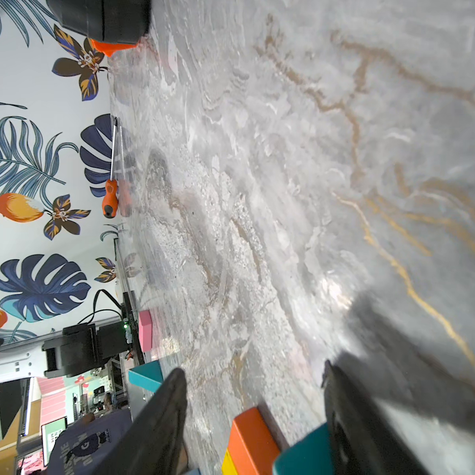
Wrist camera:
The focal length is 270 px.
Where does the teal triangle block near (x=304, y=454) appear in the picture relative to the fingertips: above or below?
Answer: below
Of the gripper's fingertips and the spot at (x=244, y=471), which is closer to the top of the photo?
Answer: the gripper's fingertips
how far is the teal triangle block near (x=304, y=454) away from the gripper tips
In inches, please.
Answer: 0.9 inches
